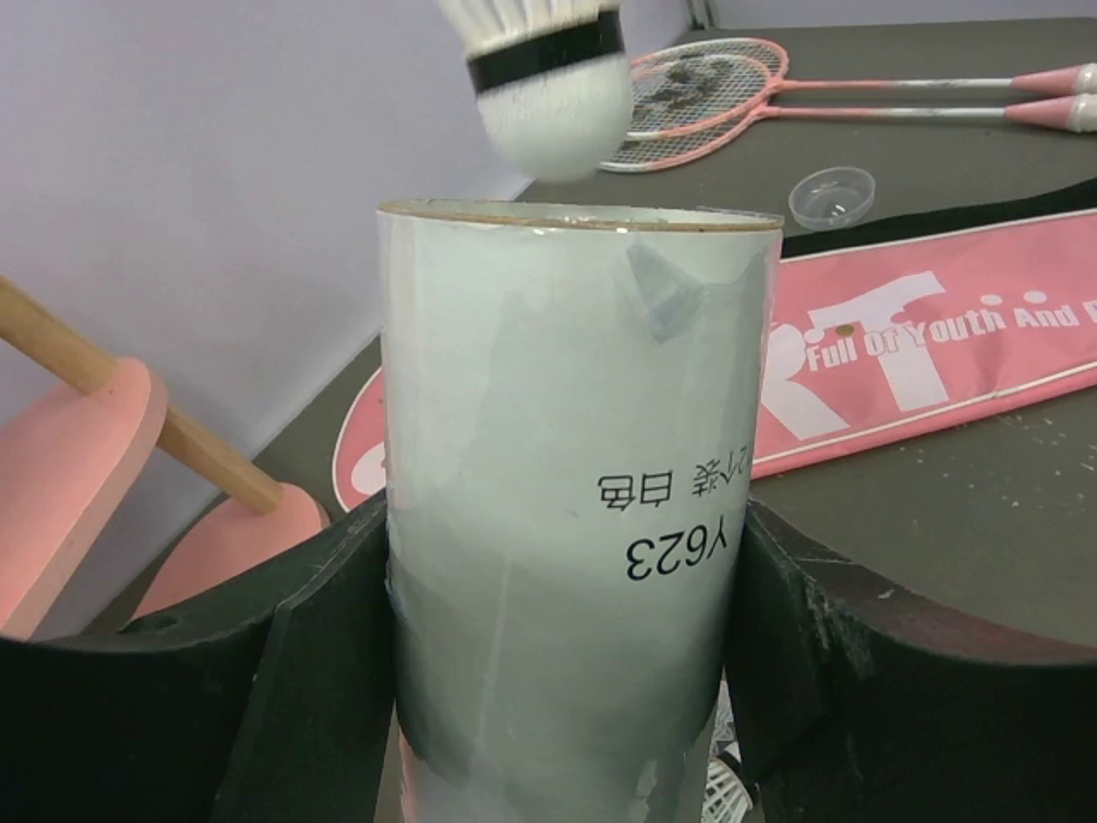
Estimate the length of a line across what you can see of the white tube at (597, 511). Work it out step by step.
True span ≈ 5.4 cm
Edge pixels: (388, 511), (744, 511)
Span in pixels = 744 - 388 = 356 px
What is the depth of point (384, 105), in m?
0.665
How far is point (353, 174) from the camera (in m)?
0.669
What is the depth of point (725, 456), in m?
0.092
